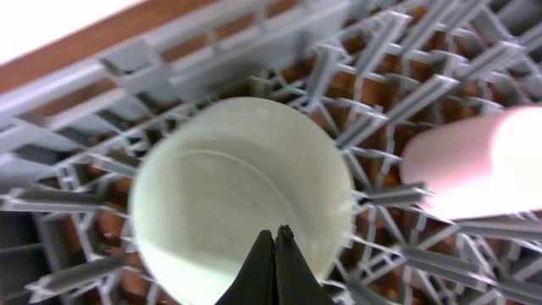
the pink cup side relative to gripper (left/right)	Right
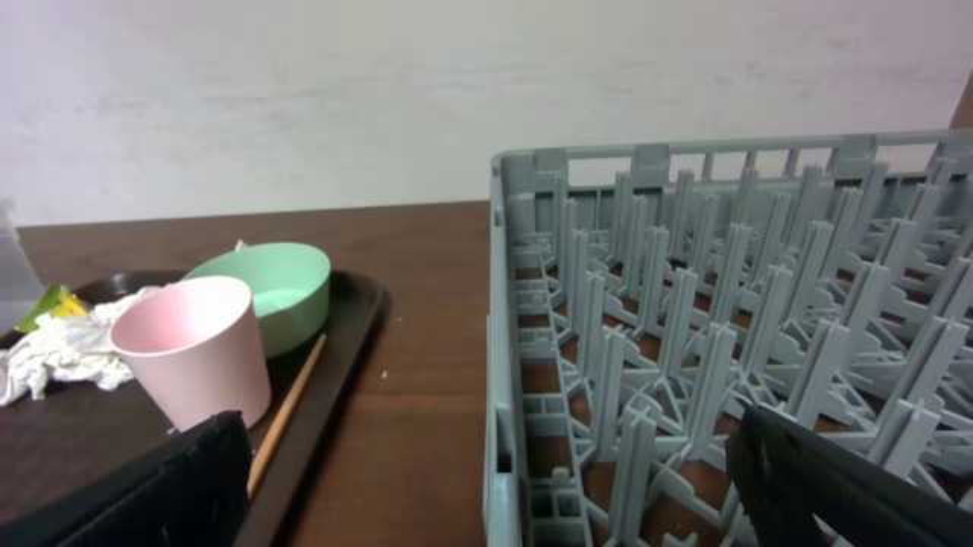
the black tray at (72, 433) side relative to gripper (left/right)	Left
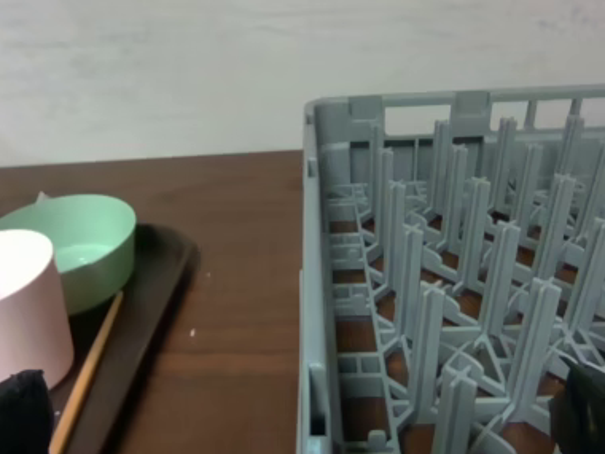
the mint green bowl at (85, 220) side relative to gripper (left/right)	Left
